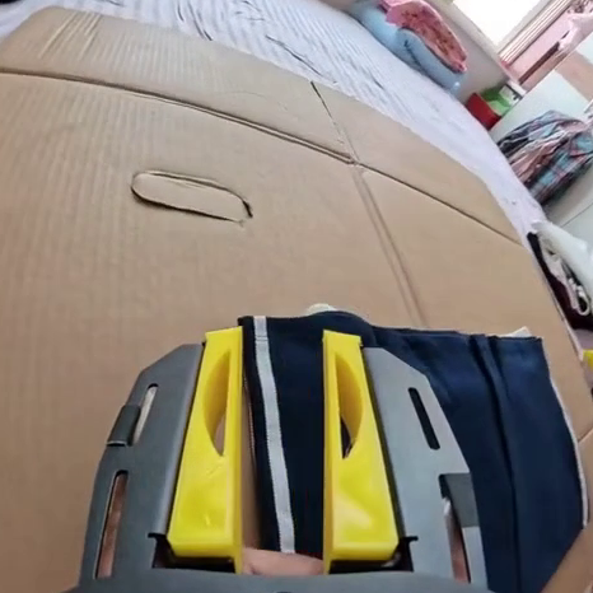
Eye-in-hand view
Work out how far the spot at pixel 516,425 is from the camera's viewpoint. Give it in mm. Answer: 573
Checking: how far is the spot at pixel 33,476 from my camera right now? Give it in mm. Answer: 216
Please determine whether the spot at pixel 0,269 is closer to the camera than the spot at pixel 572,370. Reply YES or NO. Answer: YES
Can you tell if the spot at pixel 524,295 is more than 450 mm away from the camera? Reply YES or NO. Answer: YES
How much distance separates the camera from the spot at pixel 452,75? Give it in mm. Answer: 2647
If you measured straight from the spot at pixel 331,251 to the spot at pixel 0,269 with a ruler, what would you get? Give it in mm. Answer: 454
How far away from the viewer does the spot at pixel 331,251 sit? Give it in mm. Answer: 571
